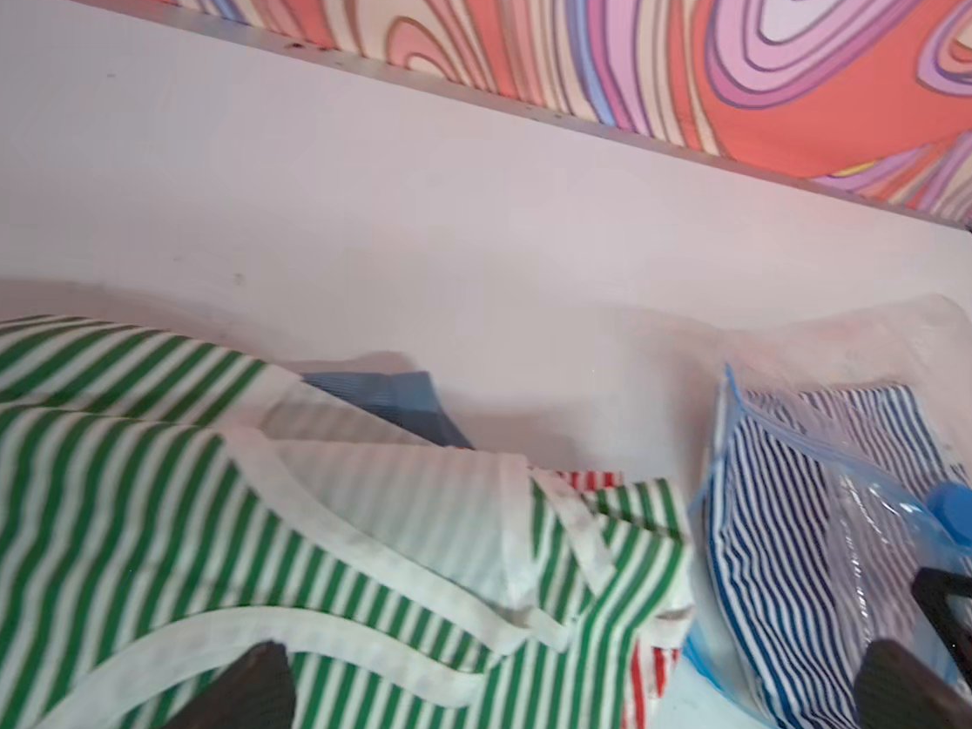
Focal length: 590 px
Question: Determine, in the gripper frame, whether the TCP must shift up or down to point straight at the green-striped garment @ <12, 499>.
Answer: Down

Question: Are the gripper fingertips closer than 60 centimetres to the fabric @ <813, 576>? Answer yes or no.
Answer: Yes

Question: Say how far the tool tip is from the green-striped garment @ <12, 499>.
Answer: 7.9 inches

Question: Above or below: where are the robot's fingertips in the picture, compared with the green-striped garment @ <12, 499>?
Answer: Below

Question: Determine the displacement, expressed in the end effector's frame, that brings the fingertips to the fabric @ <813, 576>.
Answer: 6.2 inches to the right, 8.0 inches down, 8.3 inches forward

